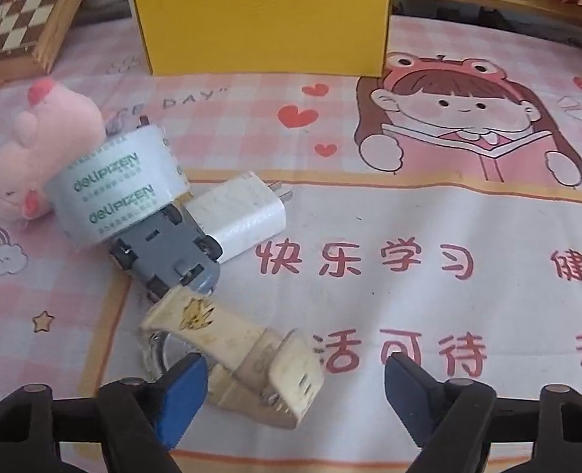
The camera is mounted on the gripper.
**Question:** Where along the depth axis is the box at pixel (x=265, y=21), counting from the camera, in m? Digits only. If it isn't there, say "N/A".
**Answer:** 0.377

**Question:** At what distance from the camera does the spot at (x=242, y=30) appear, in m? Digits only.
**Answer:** 0.387

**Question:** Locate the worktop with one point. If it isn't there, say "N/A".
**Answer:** (x=486, y=229)

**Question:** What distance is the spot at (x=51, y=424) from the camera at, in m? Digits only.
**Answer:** 0.069

